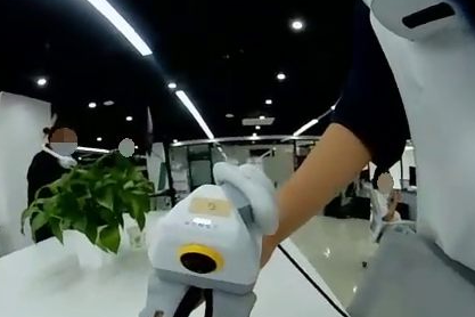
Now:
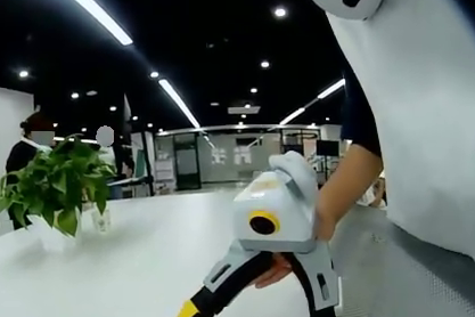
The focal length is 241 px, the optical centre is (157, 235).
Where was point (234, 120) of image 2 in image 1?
[248, 131]
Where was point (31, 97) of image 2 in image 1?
[48, 105]
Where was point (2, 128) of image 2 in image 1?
[20, 136]
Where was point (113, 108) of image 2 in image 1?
[129, 118]
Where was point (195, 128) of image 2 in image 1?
[209, 139]
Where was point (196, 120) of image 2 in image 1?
[210, 131]
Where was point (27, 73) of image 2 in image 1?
[45, 81]
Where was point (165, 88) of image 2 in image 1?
[182, 99]
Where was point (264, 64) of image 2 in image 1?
[280, 76]
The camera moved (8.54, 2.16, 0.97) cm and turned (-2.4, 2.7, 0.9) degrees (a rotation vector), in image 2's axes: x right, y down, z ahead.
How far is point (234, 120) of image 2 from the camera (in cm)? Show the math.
Same point in image 1: (248, 131)
Lens distortion: too large to triangulate
Estimated depth ≈ 510.8 cm
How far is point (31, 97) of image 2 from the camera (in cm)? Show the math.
Same point in image 1: (48, 105)
Lens distortion: too large to triangulate
Estimated depth ≈ 300.4 cm
